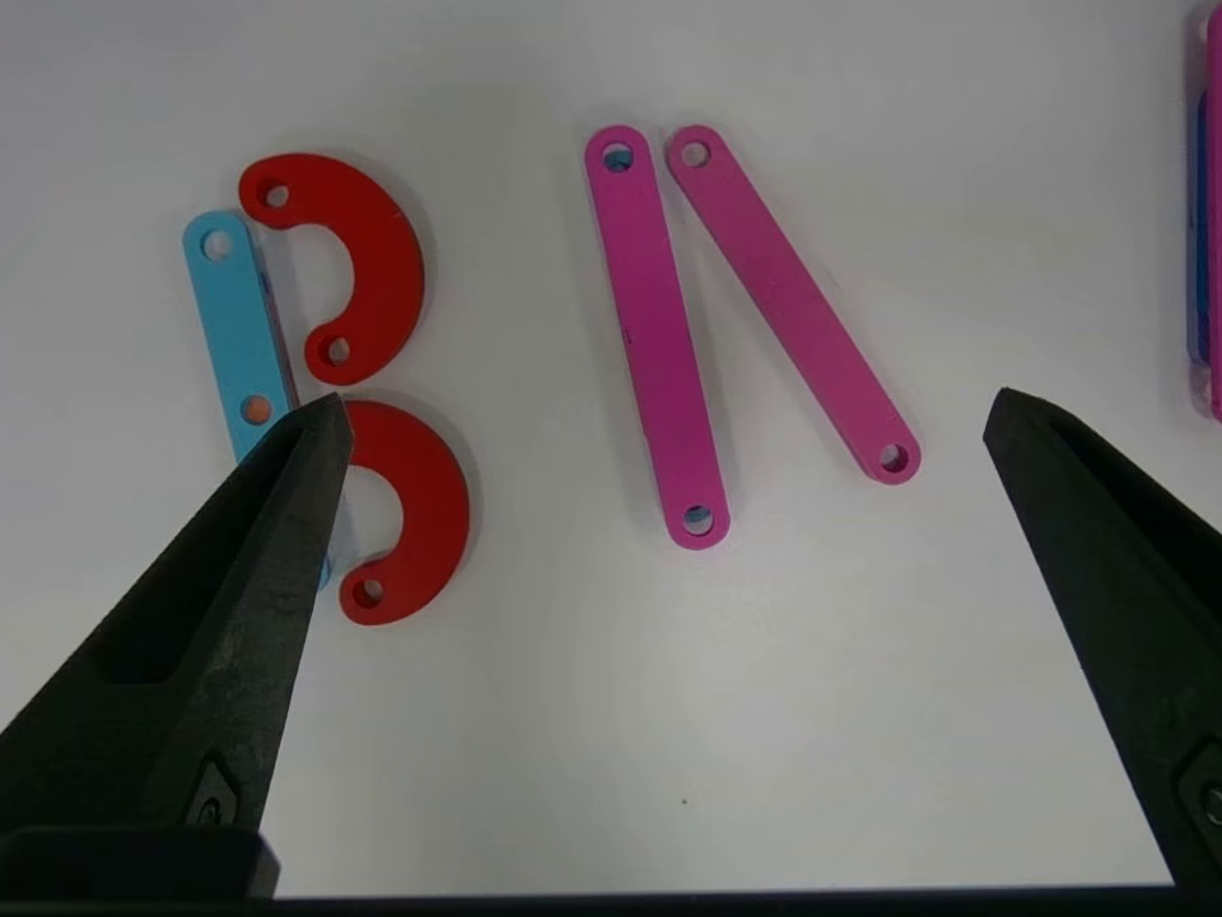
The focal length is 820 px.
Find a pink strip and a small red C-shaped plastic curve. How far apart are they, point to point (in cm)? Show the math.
Pink strip: pixel (765, 263), depth ≈ 25.4 cm
Small red C-shaped plastic curve: pixel (386, 590), depth ≈ 26.1 cm
Gap across the image ≈ 15.7 cm
Depth gap = 26.1 − 25.4 = 0.7 cm
Distance = √(gap across the image² + depth gap²) = √(15.7² + 0.7²) = 15.7 cm
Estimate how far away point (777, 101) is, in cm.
25.6
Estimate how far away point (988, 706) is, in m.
0.271
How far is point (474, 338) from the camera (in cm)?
26.2
